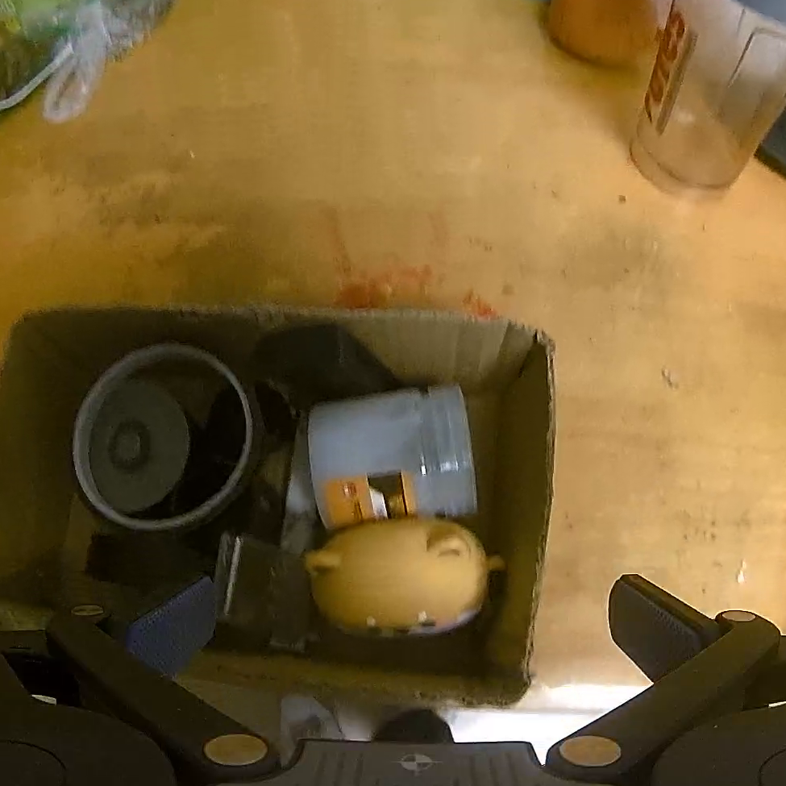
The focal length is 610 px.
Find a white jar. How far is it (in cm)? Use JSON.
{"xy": [384, 453], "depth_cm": 22.8}
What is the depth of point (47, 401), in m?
0.255
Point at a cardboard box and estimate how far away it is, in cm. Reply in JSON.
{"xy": [26, 508], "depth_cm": 24.0}
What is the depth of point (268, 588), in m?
0.223
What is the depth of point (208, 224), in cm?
32.9
